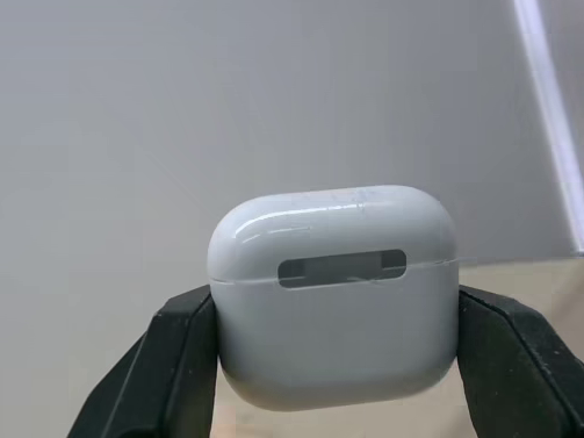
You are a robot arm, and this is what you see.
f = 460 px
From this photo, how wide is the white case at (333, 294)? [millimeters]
47mm

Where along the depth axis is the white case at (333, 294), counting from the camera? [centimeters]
8.6cm

